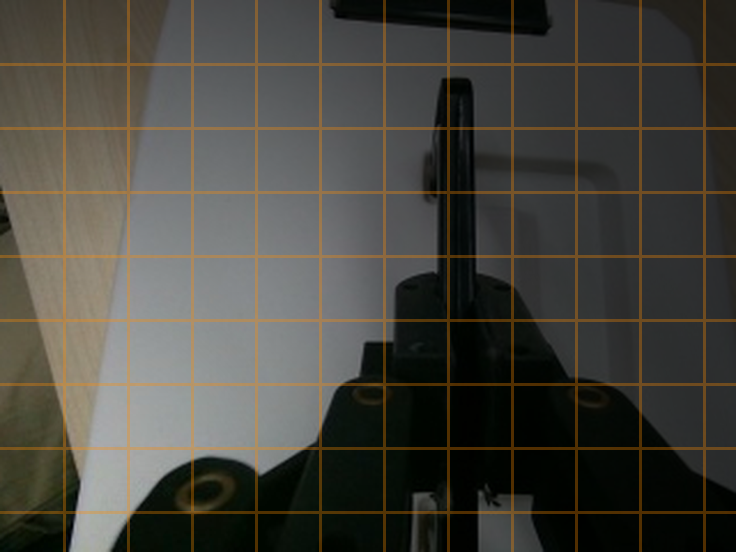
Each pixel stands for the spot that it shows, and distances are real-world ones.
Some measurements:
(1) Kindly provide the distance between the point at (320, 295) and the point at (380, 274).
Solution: Around 0.019m
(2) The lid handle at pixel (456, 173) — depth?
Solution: Around 0.102m
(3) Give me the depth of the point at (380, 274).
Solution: Around 0.155m
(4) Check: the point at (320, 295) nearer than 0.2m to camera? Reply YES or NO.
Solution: YES
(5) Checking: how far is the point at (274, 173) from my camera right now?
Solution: Around 0.166m
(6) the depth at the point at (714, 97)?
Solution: Around 0.230m
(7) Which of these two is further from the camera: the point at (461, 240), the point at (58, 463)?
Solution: The point at (58, 463)
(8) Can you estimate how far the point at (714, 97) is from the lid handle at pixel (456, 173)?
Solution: Around 0.207m
